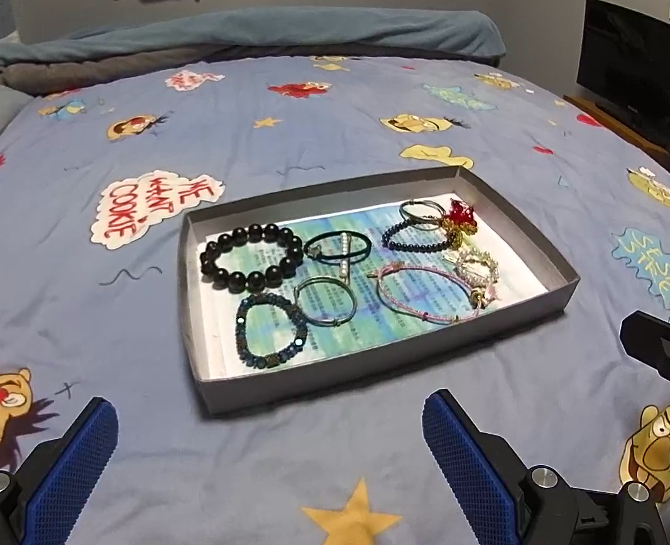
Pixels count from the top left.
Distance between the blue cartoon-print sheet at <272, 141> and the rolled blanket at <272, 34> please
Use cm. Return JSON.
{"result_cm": 71.0}
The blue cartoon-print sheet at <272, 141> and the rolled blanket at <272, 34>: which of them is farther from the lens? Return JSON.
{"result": "rolled blanket"}
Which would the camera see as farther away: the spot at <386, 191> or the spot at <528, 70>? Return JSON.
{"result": "spot at <528, 70>"}
